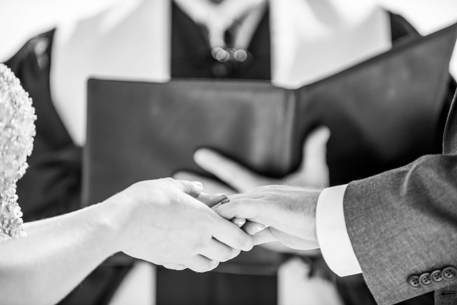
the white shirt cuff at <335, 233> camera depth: 24.7 inches.
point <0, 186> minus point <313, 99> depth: -9.0 inches.
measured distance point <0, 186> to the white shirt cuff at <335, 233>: 13.0 inches.
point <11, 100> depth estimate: 24.9 inches.
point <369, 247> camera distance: 23.6 inches.
